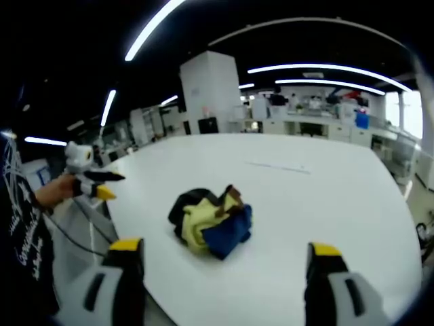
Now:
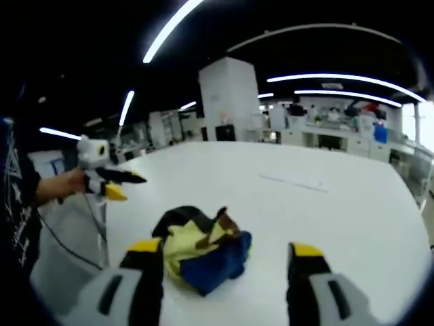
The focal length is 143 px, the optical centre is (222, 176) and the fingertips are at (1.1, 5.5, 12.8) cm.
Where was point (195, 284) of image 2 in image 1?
[215, 249]
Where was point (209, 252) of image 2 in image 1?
[223, 221]
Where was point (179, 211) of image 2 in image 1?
[191, 193]
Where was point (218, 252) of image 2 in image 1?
[229, 221]
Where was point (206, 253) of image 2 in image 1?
[221, 221]
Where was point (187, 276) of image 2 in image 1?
[209, 242]
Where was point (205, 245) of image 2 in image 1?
[221, 214]
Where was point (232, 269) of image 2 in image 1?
[242, 234]
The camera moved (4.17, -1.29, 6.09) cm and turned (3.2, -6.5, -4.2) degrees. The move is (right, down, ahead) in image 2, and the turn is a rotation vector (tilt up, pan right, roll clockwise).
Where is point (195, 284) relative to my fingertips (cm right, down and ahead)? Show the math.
Match in image 1: (215, 249)
Lens distortion: too large to triangulate
Depth by eye ~ 15.1 cm
Right of the camera ~ -3.7 cm
Down from the camera ~ 14.8 cm
Offset = (right, down, depth) - fingertips = (-3.7, 14.8, 15.1) - (1.1, 5.5, 12.8) = (-4.8, 9.3, 2.3) cm
Between the fingers? no
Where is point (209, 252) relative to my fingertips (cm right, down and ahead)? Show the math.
Match in image 1: (223, 221)
Lens distortion: small
Without the rotation = (223, 221) rotated by (-3.2, 6.5, 4.2) degrees = (236, 231)
Shift in x = 236 - 209 = 27 px
Pixels from centre = 236 - 222 = 14 px
Depth = (focal length * move right - pixels from centre * move ahead) / shift = (143 * 4.17 - 14 * 6.09) / 27 = (596.31 - 85.26) / 27 = 511.05 / 27 = 18.9 cm
Right of the camera ~ -1.9 cm
Down from the camera ~ 11.2 cm
Offset = (right, down, depth) - fingertips = (-1.9, 11.2, 18.9) - (1.1, 5.5, 12.8) = (-3.0, 5.7, 6.1) cm
Between the fingers? no
